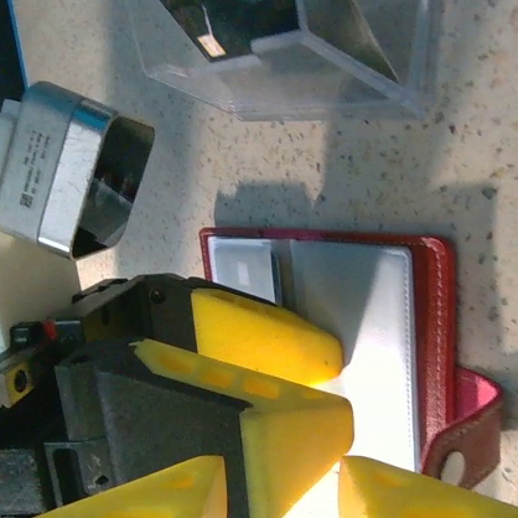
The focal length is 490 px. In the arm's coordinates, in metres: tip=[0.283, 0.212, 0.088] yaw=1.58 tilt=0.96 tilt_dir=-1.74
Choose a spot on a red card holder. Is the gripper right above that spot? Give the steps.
Red card holder: at (459, 400)
Spot straight below the gripper: (511, 370)
Offset right in the image ≈ -0.014 m
Offset up in the image ≈ -0.016 m
Image right, in the arm's axes = (cos(yaw), sin(yaw)) = (cos(1.58), sin(1.58)) = (-0.009, 1.000)
Image up, in the arm's axes = (-sin(yaw), cos(yaw)) = (-1.000, -0.009)
Move = offset right × image right + offset up × image up = -0.014 × (-0.009, 1.000) + (-0.016) × (-1.000, -0.009) = (0.016, -0.014) m
Goal = tip + move = (0.283, 0.212) + (0.016, -0.014) = (0.299, 0.198) m
Distance to move = √(0.016² + (-0.014)²) = 0.021 m
Lined up (within 0.02 m)? 0.021 ≥ 0.02, so no
